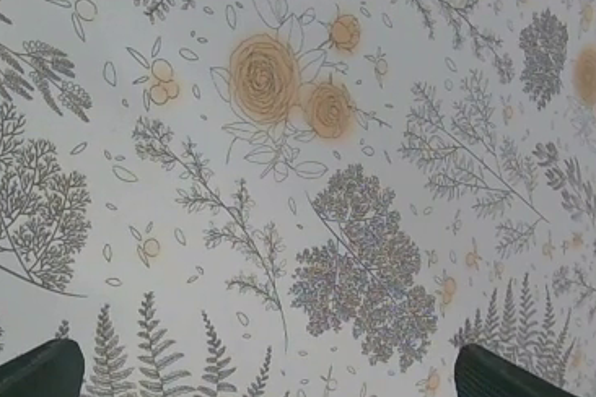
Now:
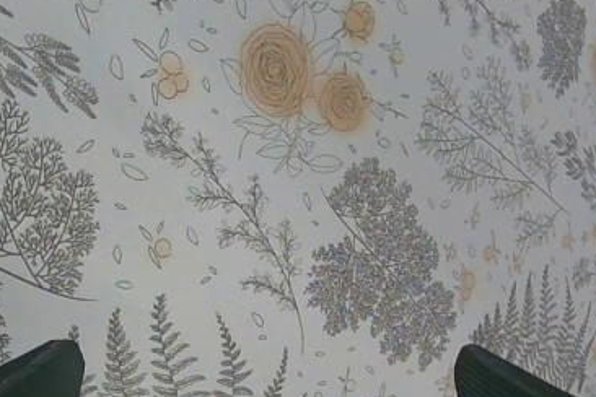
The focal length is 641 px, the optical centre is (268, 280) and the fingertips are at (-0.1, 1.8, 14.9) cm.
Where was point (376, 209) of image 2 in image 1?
[360, 214]
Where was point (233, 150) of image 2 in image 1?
[221, 155]
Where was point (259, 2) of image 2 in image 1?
[249, 13]
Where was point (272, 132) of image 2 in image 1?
[259, 138]
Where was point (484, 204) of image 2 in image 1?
[466, 211]
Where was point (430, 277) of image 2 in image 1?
[412, 281]
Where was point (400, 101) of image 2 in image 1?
[384, 111]
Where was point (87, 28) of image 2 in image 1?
[82, 36]
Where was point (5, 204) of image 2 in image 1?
[1, 202]
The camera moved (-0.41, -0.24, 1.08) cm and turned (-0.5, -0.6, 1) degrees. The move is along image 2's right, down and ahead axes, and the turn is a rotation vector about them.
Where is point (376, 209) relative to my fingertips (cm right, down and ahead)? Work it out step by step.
Same point in image 1: (360, 214)
Lens distortion: small, but the parallax is too slight for a reliable depth
Depth ≈ 32.4 cm
Right of the camera = (x - centre x) · depth / focal length = (376 - 268) · 32.4 / 641 = 5.5 cm
Down from the camera = (y - centre y) · depth / focal length = (209 - 280) · 32.4 / 641 = -3.6 cm
Offset = (right, down, depth) - fingertips = (5.5, -3.6, 32.4) - (-0.1, 1.8, 14.9) = (5.6, -5.4, 17.5) cm
Between the fingers? no
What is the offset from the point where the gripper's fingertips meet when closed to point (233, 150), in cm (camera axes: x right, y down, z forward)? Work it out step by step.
Same point in image 1: (221, 155)
Lens distortion: small
Corrected for the turn = (221, 155) rotated by (0.5, 0.6, -1) degrees = (225, 150)
Disparity in x = 225 - 233 = -8 px, too small to triangulate
Depth ≈ 26.9 cm
Right of the camera = (x - centre x) · depth / focal length = (233 - 268) · 26.9 / 641 = -1.5 cm
Down from the camera = (y - centre y) · depth / focal length = (150 - 280) · 26.9 / 641 = -5.5 cm
Offset = (right, down, depth) - fingertips = (-1.5, -5.5, 26.9) - (-0.1, 1.8, 14.9) = (-1.4, -7.3, 12.0) cm
Between the fingers? no
